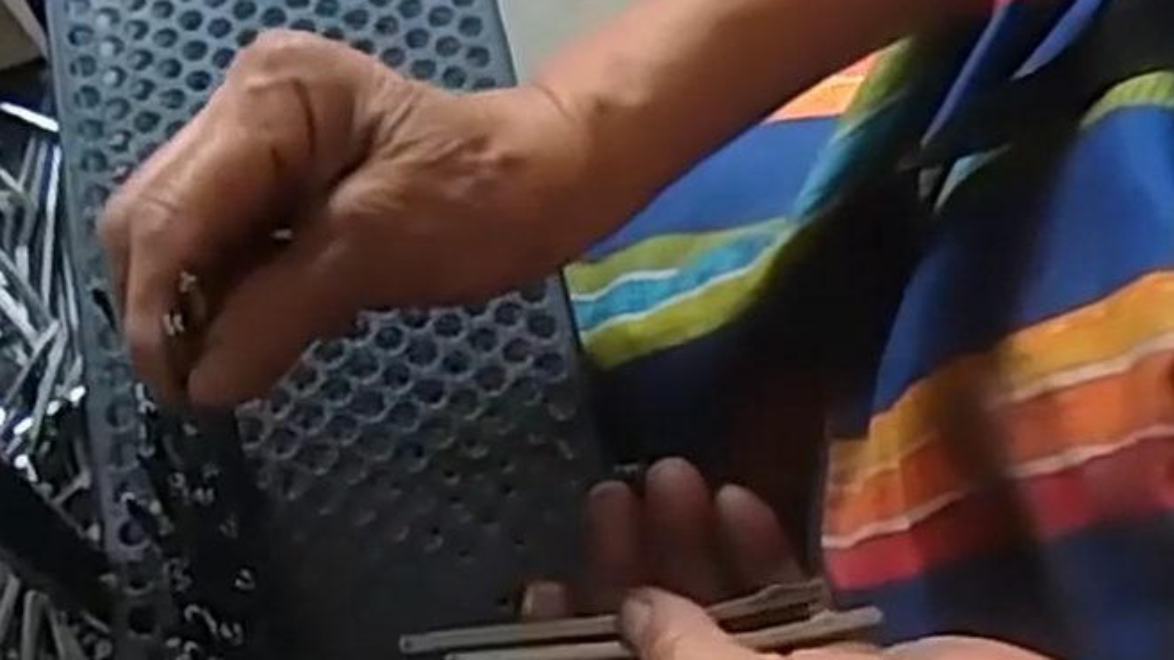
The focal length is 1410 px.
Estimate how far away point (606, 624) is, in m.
0.347
